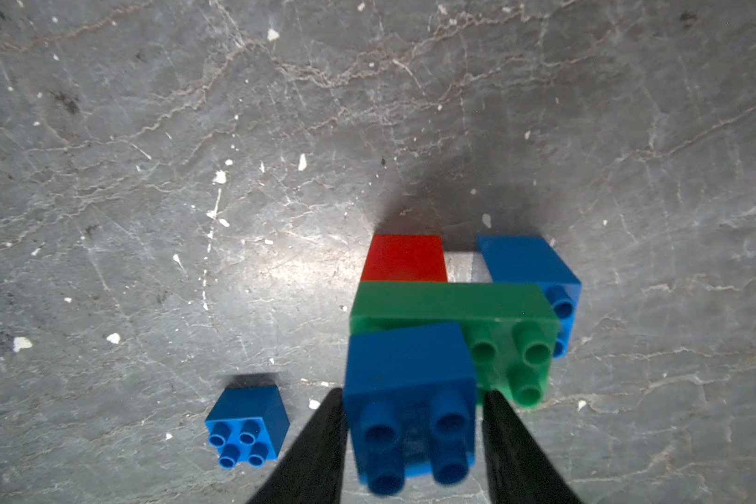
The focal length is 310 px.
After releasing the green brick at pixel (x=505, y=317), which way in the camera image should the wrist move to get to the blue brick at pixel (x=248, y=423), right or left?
Left.

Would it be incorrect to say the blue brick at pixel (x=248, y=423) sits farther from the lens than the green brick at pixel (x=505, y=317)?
No.

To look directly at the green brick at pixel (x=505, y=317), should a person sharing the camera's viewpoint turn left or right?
Right.

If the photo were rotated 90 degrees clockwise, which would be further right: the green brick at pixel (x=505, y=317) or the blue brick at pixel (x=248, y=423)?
The green brick.

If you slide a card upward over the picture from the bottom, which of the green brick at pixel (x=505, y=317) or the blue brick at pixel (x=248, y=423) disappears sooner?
The blue brick.

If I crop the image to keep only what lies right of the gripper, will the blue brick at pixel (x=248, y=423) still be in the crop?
No.

